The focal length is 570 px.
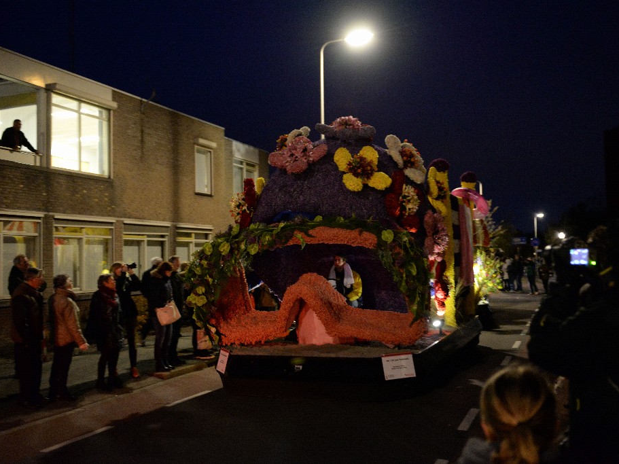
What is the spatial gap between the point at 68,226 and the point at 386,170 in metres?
9.90

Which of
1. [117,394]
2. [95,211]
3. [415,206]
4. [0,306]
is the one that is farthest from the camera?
[95,211]

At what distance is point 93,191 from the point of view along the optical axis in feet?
49.8

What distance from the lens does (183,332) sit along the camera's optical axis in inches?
602

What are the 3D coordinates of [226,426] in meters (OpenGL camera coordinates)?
(-0.95, -2.24, -6.53)

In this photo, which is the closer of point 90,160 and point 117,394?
point 117,394

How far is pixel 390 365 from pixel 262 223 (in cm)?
244

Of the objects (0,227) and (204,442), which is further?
(0,227)

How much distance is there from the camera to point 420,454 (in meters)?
5.43

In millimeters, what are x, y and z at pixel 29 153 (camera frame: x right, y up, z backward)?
(-6570, 1836, -13503)

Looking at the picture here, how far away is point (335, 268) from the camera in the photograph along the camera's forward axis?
9.64 meters

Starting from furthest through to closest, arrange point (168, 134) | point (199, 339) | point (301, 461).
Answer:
point (168, 134) → point (199, 339) → point (301, 461)

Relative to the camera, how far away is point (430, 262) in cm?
818

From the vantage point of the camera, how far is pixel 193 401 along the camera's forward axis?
26.1ft

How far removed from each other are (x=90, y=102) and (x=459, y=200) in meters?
10.4

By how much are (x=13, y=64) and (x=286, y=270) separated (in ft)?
28.3

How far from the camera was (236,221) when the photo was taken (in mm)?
7951

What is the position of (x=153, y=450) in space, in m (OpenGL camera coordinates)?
(-1.59, -2.23, -5.83)

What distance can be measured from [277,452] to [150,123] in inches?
540

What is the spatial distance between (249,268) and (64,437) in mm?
3562

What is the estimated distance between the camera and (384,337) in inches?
283

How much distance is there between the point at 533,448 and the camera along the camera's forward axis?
1.84m
